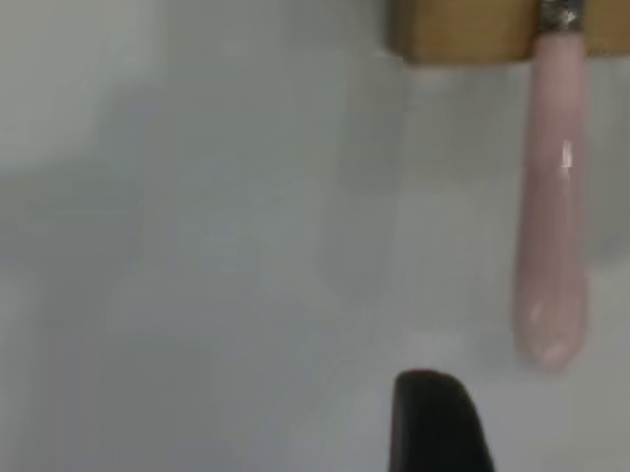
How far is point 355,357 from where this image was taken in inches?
10.02

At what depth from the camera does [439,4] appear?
205 millimetres

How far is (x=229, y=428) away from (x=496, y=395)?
0.214 ft

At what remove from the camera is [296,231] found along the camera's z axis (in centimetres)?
24.5

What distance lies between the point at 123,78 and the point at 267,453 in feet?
0.319

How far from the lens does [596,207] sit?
0.251 metres

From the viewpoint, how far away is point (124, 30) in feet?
0.752

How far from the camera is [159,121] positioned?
235mm

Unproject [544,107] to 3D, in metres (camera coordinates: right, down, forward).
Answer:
(0.044, -0.025, 0.208)

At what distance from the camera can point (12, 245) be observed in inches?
9.40

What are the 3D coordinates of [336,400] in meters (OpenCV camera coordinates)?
(0.005, 0.040, 0.257)

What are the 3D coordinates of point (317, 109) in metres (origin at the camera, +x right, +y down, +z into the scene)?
(0.001, -0.029, 0.238)

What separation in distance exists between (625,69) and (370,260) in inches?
2.83

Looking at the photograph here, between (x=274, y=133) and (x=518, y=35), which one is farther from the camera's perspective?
(x=274, y=133)

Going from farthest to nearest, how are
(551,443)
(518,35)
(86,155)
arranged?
(551,443) > (86,155) > (518,35)

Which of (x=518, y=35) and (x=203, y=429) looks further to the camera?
(x=203, y=429)

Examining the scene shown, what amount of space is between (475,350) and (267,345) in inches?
1.97

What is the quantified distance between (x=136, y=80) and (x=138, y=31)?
11 mm

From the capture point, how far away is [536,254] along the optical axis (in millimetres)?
211

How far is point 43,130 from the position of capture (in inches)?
9.16

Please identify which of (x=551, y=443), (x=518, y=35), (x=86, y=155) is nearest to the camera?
(x=518, y=35)
